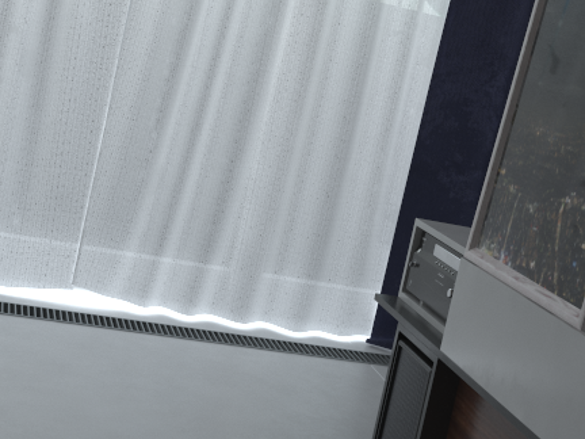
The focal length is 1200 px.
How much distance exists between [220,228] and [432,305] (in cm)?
99

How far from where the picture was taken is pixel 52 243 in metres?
3.35

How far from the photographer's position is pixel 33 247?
3333 millimetres

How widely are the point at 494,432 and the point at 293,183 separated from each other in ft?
4.69

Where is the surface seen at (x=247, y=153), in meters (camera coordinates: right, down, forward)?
(-0.13, -0.19, 3.40)

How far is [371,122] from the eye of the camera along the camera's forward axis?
138 inches

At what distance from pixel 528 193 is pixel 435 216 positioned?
1.43 m

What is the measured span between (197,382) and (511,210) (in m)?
1.03

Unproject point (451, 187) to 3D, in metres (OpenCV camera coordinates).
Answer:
(0.47, -0.09, 3.55)

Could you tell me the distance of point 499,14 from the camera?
11.4 feet

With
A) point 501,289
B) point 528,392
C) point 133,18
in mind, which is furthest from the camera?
point 133,18

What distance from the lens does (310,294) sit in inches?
138

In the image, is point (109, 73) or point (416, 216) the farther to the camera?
point (416, 216)

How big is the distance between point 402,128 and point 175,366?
1033 mm

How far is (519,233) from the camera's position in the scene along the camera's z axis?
214 centimetres

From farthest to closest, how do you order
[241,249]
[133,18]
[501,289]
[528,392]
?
1. [241,249]
2. [133,18]
3. [501,289]
4. [528,392]

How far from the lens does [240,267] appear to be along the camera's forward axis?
3480 millimetres

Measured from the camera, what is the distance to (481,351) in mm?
2179

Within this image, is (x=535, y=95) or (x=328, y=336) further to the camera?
(x=328, y=336)

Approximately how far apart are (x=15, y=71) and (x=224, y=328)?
3.00 ft

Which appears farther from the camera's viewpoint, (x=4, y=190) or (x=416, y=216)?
(x=416, y=216)

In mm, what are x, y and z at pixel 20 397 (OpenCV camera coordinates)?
(-556, 362, 2574)

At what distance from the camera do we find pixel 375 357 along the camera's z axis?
3.48m
